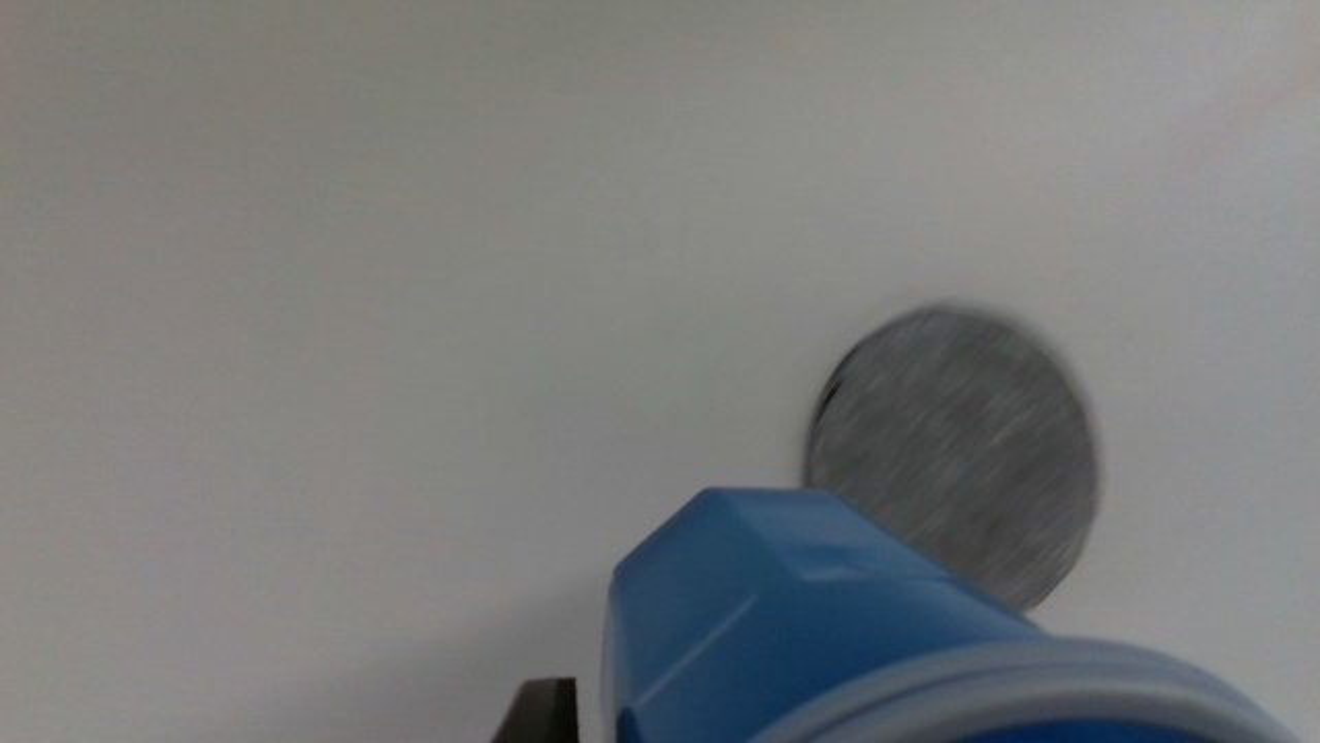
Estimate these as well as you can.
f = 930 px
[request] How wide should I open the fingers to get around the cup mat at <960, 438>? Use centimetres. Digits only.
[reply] 9.0
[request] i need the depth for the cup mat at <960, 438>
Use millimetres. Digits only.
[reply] 268
